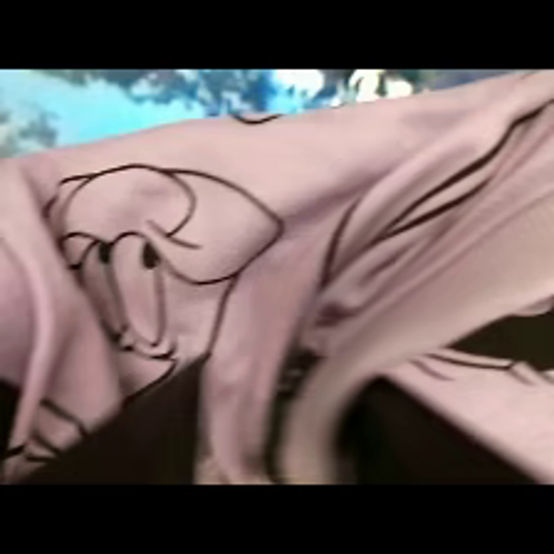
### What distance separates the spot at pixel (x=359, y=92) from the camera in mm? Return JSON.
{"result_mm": 160}

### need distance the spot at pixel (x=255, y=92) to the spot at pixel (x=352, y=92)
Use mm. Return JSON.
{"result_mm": 26}

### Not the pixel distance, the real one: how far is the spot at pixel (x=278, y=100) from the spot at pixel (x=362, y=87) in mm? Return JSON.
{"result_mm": 23}

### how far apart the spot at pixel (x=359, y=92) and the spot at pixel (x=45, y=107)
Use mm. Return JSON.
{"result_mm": 93}

